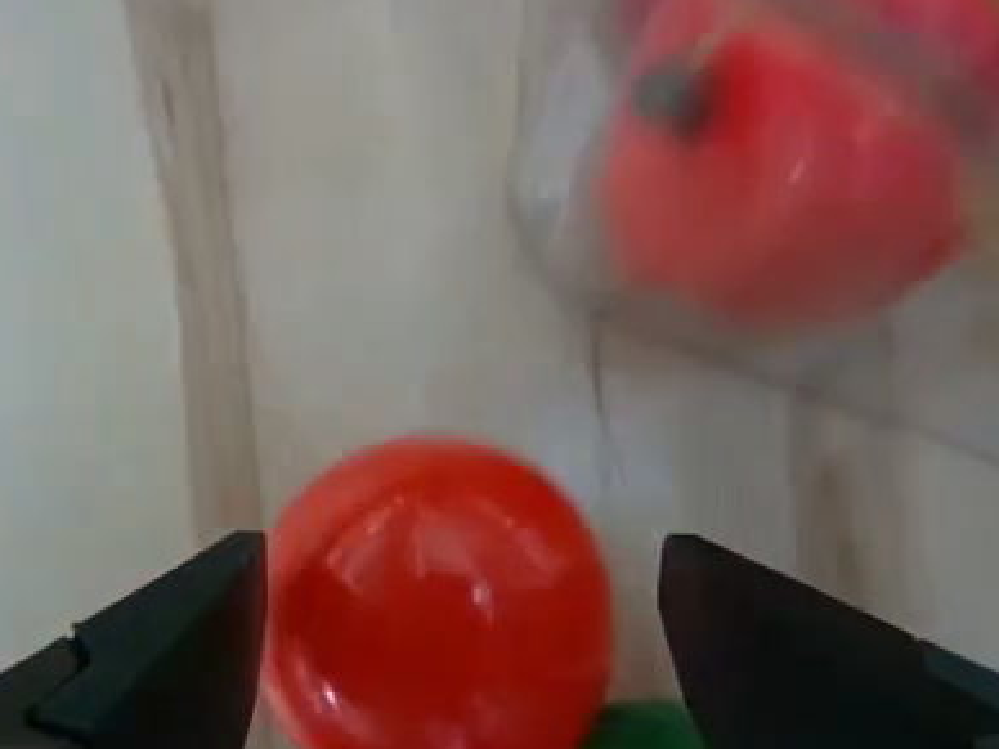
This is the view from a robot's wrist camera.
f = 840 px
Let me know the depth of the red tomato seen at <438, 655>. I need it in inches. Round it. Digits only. 4
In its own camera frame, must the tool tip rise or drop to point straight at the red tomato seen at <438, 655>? down
